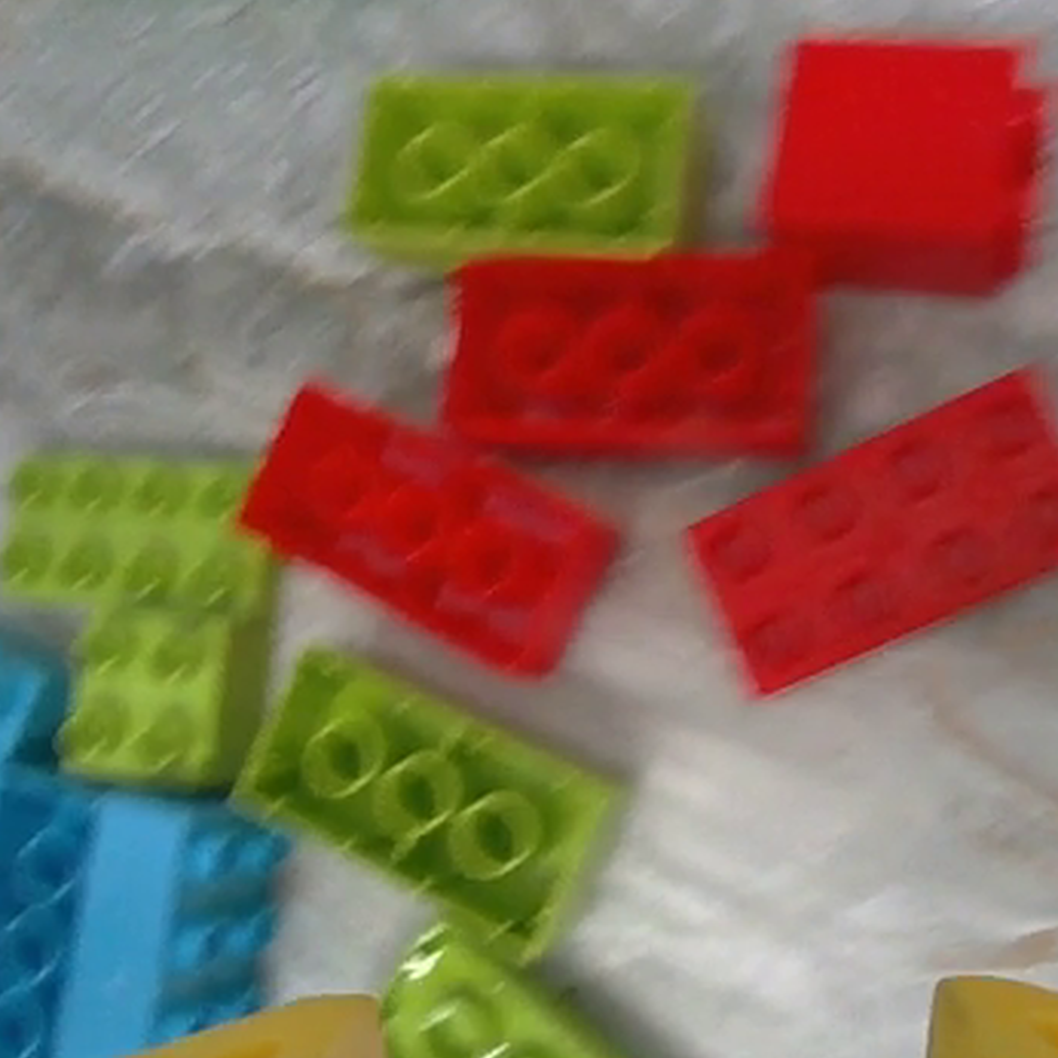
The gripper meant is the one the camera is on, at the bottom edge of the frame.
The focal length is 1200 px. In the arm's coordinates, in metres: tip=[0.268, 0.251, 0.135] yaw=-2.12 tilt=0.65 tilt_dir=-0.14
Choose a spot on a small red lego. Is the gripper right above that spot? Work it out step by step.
Small red lego: at (906, 154)
Spot straight below the gripper: (857, 890)
Gap right in the image ~ 0.018 m
Gap up in the image ~ 0.116 m
Image right, in the arm's axes = (cos(yaw), sin(yaw)) = (cos(-2.12), sin(-2.12)) = (-0.522, -0.853)
Image up, in the arm's axes = (-sin(yaw), cos(yaw)) = (0.853, -0.522)
Move = gap right * image right + gap up * image up = 0.018 * (-0.522, -0.853) + 0.116 * (0.853, -0.522) = (0.090, -0.076) m
Goal = tip + move = (0.268, 0.251) + (0.090, -0.076) = (0.358, 0.175) m
Distance to move = sqrt(0.090**2 + (-0.076)**2) = 0.118 m
Lined up (within 0.02 m)? 0.118 >= 0.02, so no
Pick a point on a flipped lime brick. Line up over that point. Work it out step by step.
Flipped lime brick: at (487, 821)
Spot straight below the gripper: (857, 890)
Gap right in the image ~ -0.062 m
Gap up in the image ~ 0.013 m
Image right, in the arm's axes = (cos(yaw), sin(yaw)) = (cos(-2.12), sin(-2.12)) = (-0.522, -0.853)
Image up, in the arm's axes = (-sin(yaw), cos(yaw)) = (0.853, -0.522)
Move = gap right * image right + gap up * image up = -0.062 * (-0.522, -0.853) + 0.013 * (0.853, -0.522) = (0.043, 0.046) m
Goal = tip + move = (0.268, 0.251) + (0.043, 0.046) = (0.311, 0.297) m
Distance to move = sqrt(0.043**2 + 0.046**2) = 0.063 m
Lined up to begin with (within 0.02 m)? 0.063 >= 0.02, so no
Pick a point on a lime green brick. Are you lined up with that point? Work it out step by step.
Lime green brick: at (478, 163)
Spot straight below the gripper: (857, 890)
Gap right in the image ~ -0.059 m
Gap up in the image ~ 0.131 m
Image right, in the arm's axes = (cos(yaw), sin(yaw)) = (cos(-2.12), sin(-2.12)) = (-0.522, -0.853)
Image up, in the arm's axes = (-sin(yaw), cos(yaw)) = (0.853, -0.522)
Move = gap right * image right + gap up * image up = -0.059 * (-0.522, -0.853) + 0.131 * (0.853, -0.522) = (0.143, -0.018) m
Goal = tip + move = (0.268, 0.251) + (0.143, -0.018) = (0.411, 0.233) m
Distance to move = sqrt(0.143**2 + (-0.018)**2) = 0.144 m
Lined up (within 0.02 m)? 0.144 >= 0.02, so no
